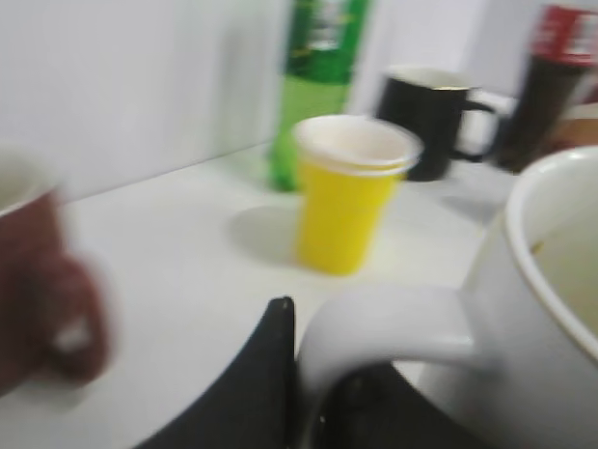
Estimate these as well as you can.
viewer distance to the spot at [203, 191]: 37 cm
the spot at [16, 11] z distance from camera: 26 cm
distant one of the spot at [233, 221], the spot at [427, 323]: the spot at [233, 221]
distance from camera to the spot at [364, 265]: 31 cm
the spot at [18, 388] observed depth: 21 cm
